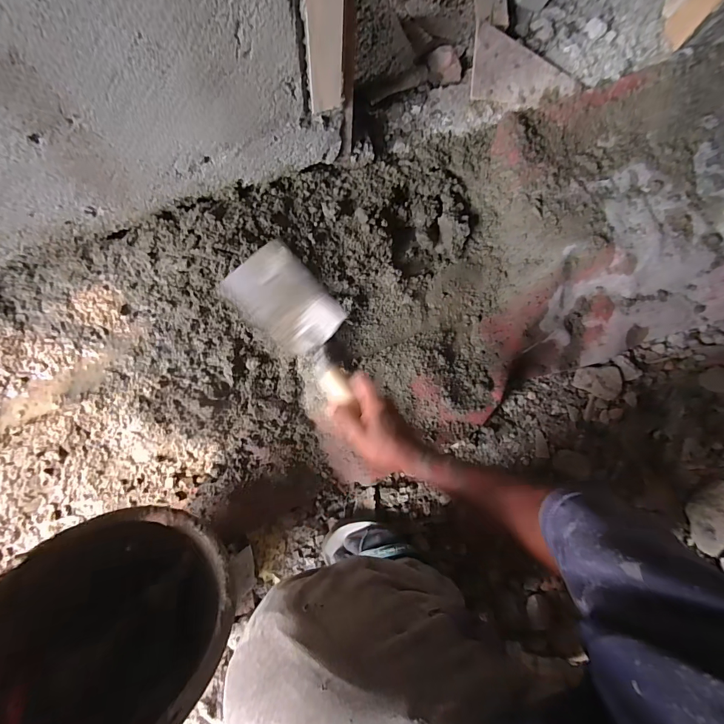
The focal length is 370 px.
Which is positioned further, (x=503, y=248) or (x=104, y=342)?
(x=503, y=248)

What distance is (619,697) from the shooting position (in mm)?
202

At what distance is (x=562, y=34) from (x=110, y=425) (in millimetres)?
1123

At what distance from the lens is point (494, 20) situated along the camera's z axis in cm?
74.5

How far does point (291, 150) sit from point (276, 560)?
25.94 inches

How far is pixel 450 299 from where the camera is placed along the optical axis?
2.415ft

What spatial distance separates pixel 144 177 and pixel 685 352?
1.04m

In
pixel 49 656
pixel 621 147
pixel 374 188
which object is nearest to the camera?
pixel 49 656

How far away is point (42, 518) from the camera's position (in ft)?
1.88

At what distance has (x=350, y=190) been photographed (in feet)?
2.22

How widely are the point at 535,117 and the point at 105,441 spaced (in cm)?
98.5

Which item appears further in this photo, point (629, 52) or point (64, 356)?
point (629, 52)

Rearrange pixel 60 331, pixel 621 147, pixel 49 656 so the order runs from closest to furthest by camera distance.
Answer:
pixel 49 656 < pixel 60 331 < pixel 621 147

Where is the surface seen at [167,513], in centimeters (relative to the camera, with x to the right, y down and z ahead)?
(-27.2, 21.1, 52.2)

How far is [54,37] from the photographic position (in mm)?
334

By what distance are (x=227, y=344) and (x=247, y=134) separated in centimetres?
30.9

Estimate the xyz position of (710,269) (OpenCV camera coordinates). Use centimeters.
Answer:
(72.9, -19.3, 78.3)

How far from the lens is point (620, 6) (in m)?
0.76

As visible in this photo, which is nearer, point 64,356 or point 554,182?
point 64,356

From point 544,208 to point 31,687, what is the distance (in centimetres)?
101.5

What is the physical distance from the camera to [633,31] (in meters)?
0.75

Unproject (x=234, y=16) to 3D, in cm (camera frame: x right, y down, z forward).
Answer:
(-12.8, -34.8, 37.6)

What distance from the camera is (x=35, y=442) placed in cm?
54.5
